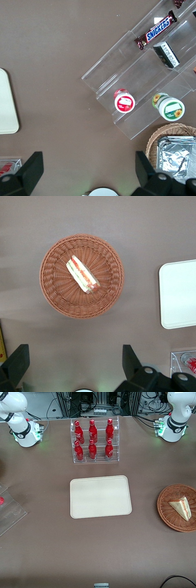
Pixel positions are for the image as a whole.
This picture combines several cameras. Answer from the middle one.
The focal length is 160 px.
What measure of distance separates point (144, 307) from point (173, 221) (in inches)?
13.15

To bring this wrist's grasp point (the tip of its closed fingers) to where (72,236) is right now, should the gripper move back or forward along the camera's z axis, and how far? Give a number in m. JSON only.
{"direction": "forward", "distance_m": 0.355}

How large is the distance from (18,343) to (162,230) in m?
0.71

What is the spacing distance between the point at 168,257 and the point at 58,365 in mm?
625

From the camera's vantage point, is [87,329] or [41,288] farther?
[87,329]

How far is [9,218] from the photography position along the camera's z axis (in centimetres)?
54.3

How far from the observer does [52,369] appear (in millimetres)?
667

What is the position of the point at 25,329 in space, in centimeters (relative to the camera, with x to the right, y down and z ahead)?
(-29.6, 14.4, 62.4)

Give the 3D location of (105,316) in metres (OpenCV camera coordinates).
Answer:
(0.028, 0.090, 0.639)

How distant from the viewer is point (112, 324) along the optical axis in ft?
2.12

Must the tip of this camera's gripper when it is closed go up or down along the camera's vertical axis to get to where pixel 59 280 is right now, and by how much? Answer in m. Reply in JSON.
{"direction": "up", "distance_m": 0.106}

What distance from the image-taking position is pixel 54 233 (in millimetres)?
564

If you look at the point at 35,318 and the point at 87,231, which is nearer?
the point at 87,231

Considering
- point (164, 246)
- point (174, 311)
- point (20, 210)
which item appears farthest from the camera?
point (174, 311)

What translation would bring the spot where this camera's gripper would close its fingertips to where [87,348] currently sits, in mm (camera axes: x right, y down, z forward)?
(-24, 173, 498)

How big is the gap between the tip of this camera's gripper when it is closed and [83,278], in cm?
35.0

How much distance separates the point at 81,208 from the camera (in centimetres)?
55.7

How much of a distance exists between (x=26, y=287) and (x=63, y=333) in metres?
0.23

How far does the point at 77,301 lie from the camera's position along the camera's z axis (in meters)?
0.60

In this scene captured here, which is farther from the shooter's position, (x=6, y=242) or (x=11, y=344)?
(x=11, y=344)

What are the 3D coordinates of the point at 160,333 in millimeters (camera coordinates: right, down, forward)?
(260, 166, 672)

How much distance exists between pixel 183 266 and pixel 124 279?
0.23 metres

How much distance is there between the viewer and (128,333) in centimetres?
66.1

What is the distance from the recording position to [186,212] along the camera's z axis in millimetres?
588

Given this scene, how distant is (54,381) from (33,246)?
0.57 metres

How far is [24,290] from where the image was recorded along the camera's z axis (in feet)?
1.95

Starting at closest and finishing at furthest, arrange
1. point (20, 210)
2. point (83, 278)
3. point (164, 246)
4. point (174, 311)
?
point (83, 278) < point (20, 210) < point (164, 246) < point (174, 311)
